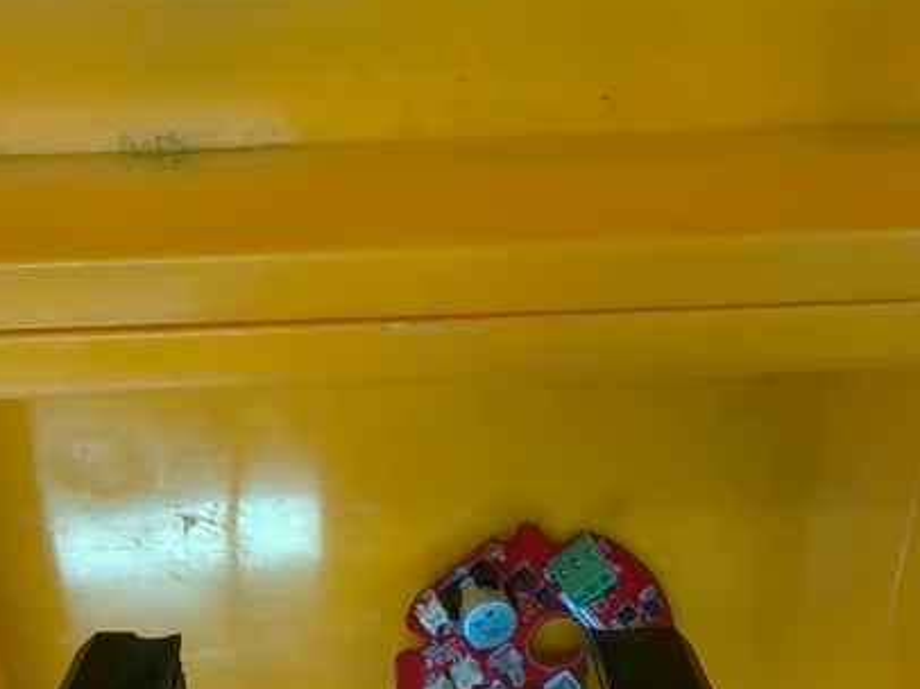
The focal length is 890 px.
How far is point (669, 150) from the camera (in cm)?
22.9
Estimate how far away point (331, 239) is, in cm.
18.3
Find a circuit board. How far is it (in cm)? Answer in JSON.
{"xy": [479, 674], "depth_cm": 27.7}
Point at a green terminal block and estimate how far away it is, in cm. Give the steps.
Location: (585, 572)
Edges: (566, 549), (601, 596)
Apparent span = √((601 − 566)² + (596 − 549)²) = 59 px
True span ≈ 1.7 cm
Depth = focal length × true span ÷ apparent span = 890 × 1.7 ÷ 59 = 25.6 cm
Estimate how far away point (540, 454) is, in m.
0.270
